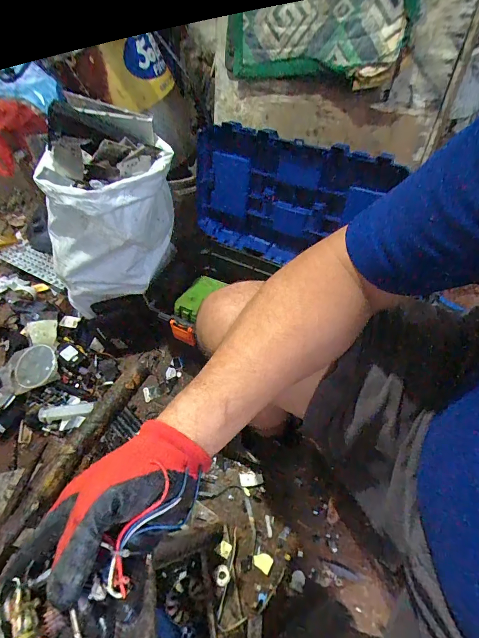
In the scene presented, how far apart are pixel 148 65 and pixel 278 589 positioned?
3.584 feet

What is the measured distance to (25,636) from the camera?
0.20m

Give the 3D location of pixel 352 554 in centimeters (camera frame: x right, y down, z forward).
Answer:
(22.2, 46.2, 67.2)

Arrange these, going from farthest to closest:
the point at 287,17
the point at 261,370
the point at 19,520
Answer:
1. the point at 287,17
2. the point at 19,520
3. the point at 261,370

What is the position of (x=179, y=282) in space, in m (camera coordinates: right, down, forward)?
(-0.163, -0.099, 0.930)

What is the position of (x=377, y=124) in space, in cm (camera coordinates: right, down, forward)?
(27.0, -38.2, 67.1)

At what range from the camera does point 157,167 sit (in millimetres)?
686

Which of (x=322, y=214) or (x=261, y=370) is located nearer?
(x=261, y=370)

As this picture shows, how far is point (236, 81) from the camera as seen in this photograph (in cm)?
73.2

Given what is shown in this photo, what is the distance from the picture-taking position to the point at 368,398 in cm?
37.5

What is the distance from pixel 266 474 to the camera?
2.472 feet

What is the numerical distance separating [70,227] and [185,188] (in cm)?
31.6

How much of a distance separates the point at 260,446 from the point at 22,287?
84.8cm

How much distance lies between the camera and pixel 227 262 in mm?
895

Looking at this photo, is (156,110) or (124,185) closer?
(124,185)

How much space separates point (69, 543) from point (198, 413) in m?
0.12

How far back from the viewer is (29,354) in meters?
0.89

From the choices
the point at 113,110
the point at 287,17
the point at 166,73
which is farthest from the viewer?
the point at 166,73

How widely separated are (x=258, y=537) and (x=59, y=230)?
0.76 meters

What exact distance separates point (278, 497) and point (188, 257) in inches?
24.85

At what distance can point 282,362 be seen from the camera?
1.000ft

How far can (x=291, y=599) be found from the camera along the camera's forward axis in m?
0.64
